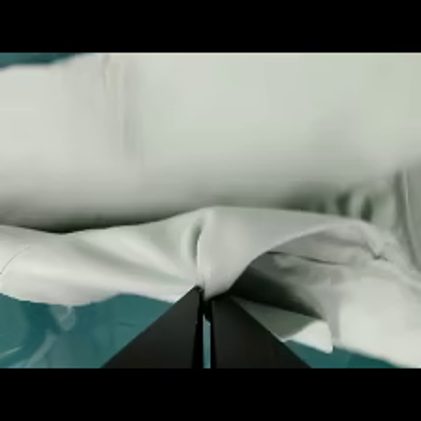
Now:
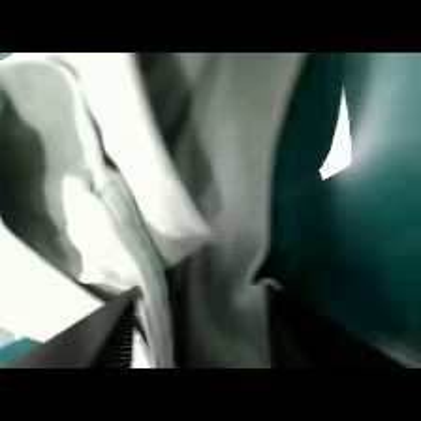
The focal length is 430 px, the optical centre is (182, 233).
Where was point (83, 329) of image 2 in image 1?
on the gripper
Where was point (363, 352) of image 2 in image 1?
on the gripper
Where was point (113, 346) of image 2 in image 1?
on the gripper
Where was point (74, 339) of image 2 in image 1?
on the gripper
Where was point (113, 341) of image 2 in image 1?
on the gripper
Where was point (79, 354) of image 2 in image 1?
on the gripper
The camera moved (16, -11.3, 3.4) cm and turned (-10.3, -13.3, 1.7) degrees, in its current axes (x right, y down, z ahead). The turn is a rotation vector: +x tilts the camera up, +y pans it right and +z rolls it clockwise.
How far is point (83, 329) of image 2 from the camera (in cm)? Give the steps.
In image 1: it moves with the camera, so can't triangulate
Estimated depth ≈ 12.6 cm
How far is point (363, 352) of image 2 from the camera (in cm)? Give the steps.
In image 1: it moves with the camera, so can't triangulate
Estimated depth ≈ 10.8 cm
